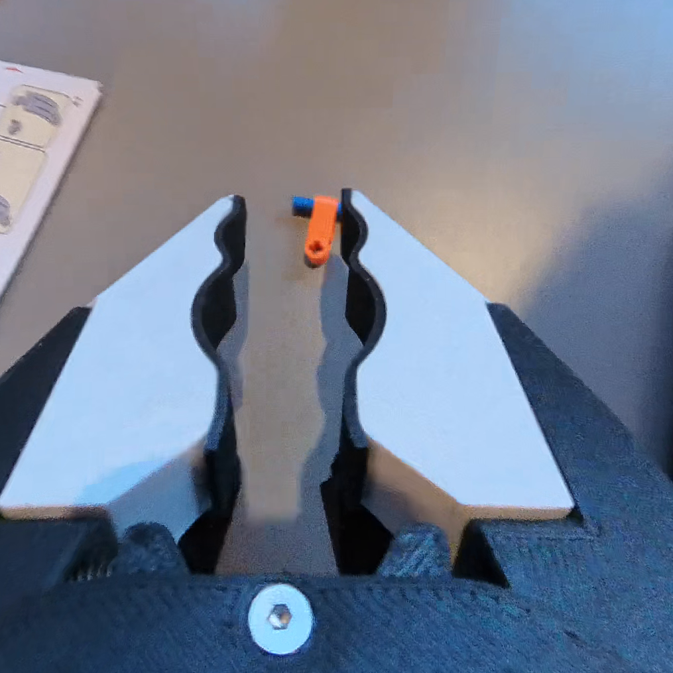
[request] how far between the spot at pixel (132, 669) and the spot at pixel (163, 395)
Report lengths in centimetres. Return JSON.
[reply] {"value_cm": 3.5}
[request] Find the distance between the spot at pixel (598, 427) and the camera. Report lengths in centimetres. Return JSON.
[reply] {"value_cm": 7.8}
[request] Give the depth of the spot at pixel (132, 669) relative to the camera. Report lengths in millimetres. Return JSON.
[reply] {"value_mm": 51}
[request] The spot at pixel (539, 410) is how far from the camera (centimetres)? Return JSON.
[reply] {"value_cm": 8.0}
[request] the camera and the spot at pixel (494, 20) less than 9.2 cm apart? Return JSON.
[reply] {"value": false}
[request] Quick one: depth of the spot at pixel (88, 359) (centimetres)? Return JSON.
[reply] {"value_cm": 8.3}
